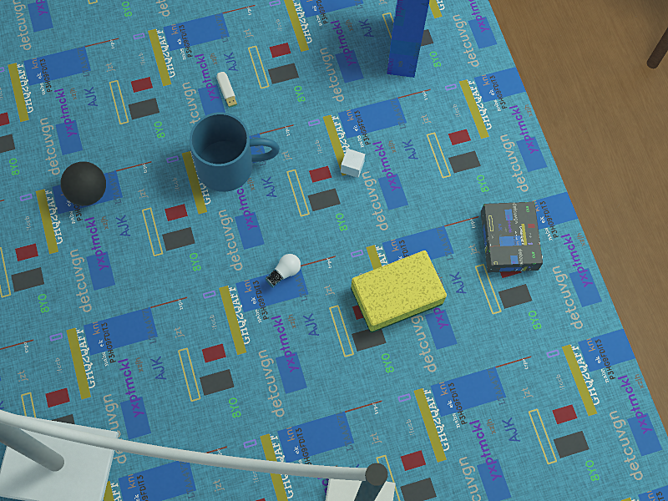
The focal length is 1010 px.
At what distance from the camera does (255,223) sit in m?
1.30

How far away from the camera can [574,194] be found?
7.536ft

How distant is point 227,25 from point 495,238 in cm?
47.9

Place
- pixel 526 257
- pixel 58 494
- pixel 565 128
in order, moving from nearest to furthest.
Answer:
pixel 58 494, pixel 526 257, pixel 565 128

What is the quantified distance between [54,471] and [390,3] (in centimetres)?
76.8

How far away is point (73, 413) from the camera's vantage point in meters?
1.21

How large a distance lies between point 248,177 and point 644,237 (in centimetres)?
124.7

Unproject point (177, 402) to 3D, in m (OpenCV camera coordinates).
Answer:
(-0.190, 0.184, 1.221)

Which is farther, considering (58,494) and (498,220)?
(498,220)

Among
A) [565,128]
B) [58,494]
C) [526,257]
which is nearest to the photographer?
[58,494]

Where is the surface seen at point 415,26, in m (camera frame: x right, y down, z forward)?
(0.102, -0.281, 1.262)

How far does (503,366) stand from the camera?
4.086ft

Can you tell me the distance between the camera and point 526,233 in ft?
4.19

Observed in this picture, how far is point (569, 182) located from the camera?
2307 mm

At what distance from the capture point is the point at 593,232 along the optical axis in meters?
2.27

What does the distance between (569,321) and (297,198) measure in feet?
1.25

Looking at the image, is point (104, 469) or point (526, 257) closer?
point (104, 469)

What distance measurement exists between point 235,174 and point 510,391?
0.44 metres

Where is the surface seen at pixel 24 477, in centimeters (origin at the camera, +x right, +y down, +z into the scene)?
(-36.0, 26.4, 117.1)

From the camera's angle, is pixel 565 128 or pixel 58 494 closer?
pixel 58 494

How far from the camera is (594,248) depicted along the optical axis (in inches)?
88.70

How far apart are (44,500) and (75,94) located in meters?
0.54

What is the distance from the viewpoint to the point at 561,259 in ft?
4.25
